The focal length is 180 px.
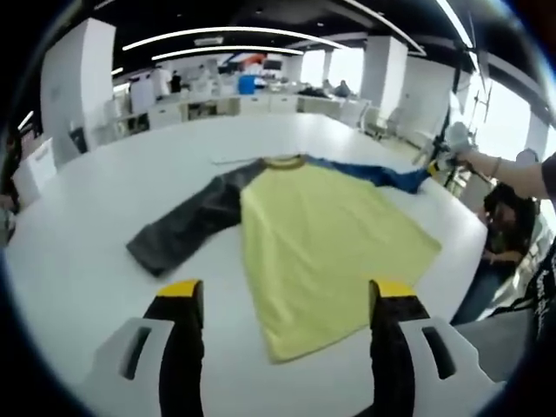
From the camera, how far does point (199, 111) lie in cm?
367.2

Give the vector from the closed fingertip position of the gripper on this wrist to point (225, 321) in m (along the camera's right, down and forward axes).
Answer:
(-0.066, 0.084, 0.051)

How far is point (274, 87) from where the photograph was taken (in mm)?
4361

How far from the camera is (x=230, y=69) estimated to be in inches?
169.87

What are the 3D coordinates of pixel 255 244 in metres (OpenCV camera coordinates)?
(-0.043, 0.059, 0.267)

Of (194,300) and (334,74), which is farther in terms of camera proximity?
(334,74)

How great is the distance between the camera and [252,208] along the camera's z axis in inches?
12.37

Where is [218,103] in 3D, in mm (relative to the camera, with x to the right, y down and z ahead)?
(-1612, -2456, 3795)

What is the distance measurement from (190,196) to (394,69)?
4658mm

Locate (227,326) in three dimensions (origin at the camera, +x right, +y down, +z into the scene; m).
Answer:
(-0.066, 0.139, 0.171)

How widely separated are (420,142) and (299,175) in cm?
457.1

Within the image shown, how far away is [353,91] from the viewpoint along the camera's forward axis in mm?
4167

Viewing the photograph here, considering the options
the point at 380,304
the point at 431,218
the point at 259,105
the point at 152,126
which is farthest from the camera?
the point at 259,105

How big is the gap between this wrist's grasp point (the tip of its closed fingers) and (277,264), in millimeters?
126

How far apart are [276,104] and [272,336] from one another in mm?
2482

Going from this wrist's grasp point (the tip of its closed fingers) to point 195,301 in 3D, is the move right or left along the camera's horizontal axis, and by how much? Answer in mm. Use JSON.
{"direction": "left", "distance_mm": 45}

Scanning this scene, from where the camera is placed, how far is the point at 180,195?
0.349 meters

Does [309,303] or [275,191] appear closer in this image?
[309,303]

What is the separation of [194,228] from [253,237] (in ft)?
0.332

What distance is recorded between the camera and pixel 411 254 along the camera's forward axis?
267mm

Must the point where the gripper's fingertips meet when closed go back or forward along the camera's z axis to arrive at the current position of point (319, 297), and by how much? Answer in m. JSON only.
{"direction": "forward", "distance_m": 0.086}

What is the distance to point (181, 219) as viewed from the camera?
285mm

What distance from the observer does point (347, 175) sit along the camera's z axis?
45.9 centimetres

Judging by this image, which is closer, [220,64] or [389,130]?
[389,130]

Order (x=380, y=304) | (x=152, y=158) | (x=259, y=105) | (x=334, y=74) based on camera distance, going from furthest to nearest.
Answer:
(x=334, y=74) → (x=259, y=105) → (x=152, y=158) → (x=380, y=304)

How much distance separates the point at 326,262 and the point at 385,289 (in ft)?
0.550

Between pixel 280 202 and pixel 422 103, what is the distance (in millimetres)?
4807
